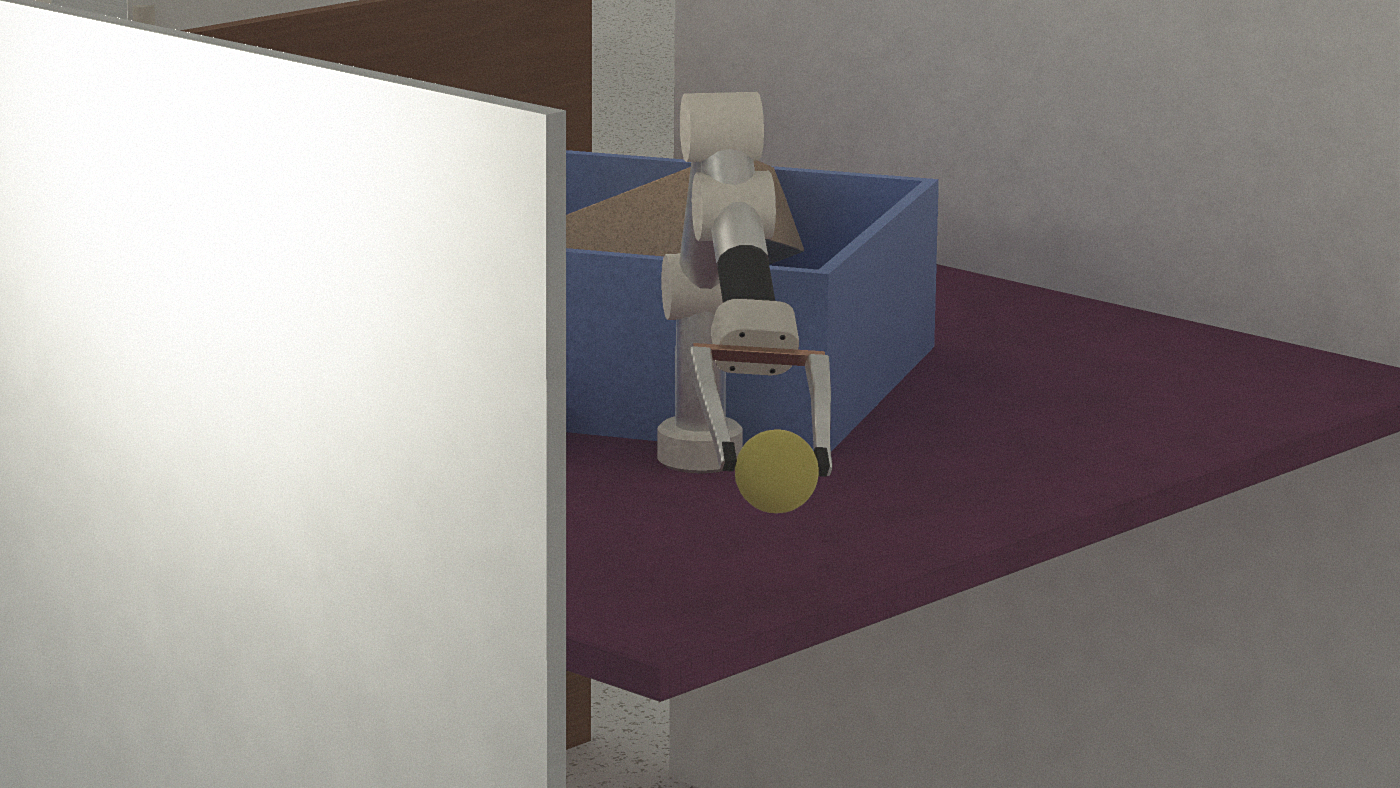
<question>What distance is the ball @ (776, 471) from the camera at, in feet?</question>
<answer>10.1</answer>
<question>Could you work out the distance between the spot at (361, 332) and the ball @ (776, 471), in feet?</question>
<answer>1.2</answer>
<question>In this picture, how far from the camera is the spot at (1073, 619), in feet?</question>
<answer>13.7</answer>
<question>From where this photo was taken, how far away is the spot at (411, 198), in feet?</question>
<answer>9.4</answer>
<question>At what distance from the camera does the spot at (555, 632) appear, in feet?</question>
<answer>9.4</answer>
